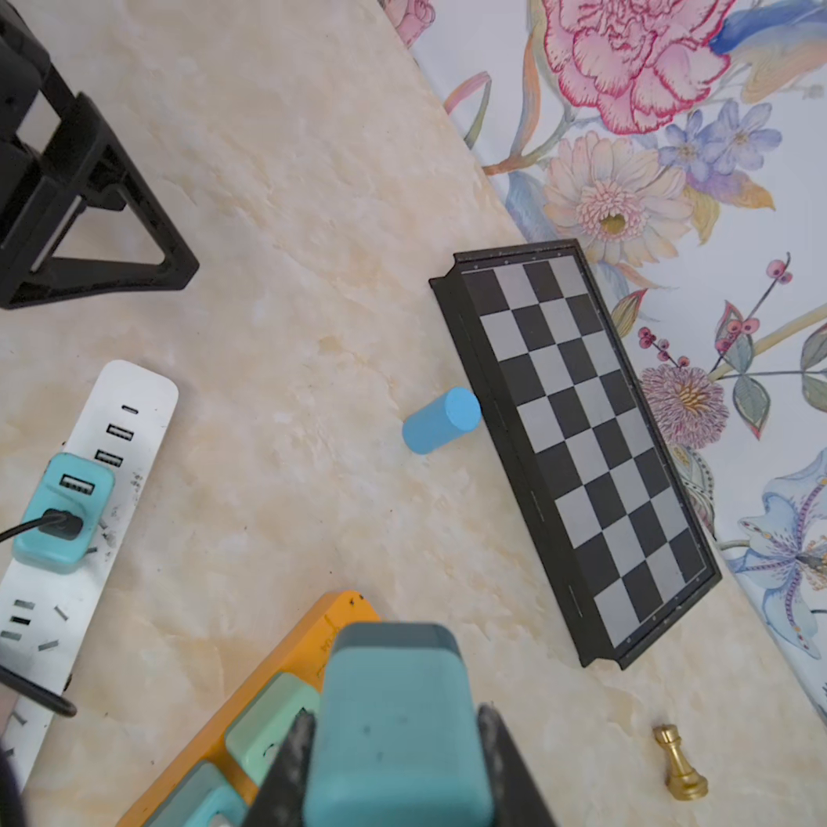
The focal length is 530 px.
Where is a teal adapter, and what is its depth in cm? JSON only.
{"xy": [399, 810], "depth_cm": 6.8}
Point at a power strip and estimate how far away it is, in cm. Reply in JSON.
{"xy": [34, 628], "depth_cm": 25.1}
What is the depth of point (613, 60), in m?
0.430
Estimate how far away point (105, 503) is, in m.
0.245
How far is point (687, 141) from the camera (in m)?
0.422
